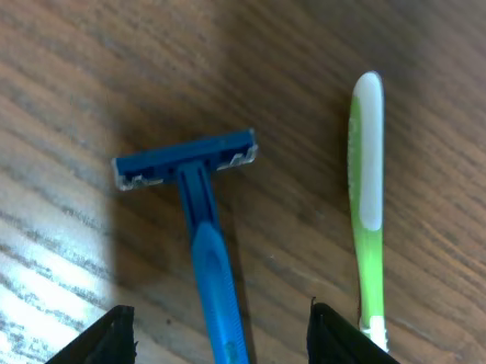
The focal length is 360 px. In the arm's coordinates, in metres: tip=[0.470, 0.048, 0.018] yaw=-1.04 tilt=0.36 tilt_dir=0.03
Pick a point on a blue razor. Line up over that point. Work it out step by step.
Blue razor: pixel (213, 247)
Where the gripper would land: (204, 306)
Offset right in the image ≈ 0.002 m
Offset up in the image ≈ 0.019 m
Image right, in the arm's axes = (cos(yaw), sin(yaw)) = (cos(-1.04), sin(-1.04)) = (0.506, -0.862)
Image up, in the arm's axes = (-sin(yaw), cos(yaw)) = (0.862, 0.506)
Move = offset right × image right + offset up × image up = 0.002 × (0.506, -0.862) + 0.019 × (0.862, 0.506) = (0.017, 0.008) m
New position = tip + move = (0.470, 0.048) + (0.017, 0.008) = (0.487, 0.056) m
Length of the move = √(0.017² + 0.008²) = 0.019 m
Lined up before moving (within 0.02 m)? 0.019 < 0.02, so yes
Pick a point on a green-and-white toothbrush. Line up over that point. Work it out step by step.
Green-and-white toothbrush: pixel (366, 188)
Where the gripper would land: (204, 306)
Offset right in the image ≈ 0.053 m
Offset up in the image ≈ 0.035 m
Image right, in the arm's axes = (cos(yaw), sin(yaw)) = (cos(-1.04), sin(-1.04)) = (0.506, -0.862)
Image up, in the arm's axes = (-sin(yaw), cos(yaw)) = (0.862, 0.506)
Move = offset right × image right + offset up × image up = 0.053 × (0.506, -0.862) + 0.035 × (0.862, 0.506) = (0.057, -0.028) m
New position = tip + move = (0.470, 0.048) + (0.057, -0.028) = (0.527, 0.020) m
Length of the move = √(0.057² + (-0.028)²) = 0.064 m
Lined up before moving (within 0.02 m)? 0.064 ≥ 0.02, so no
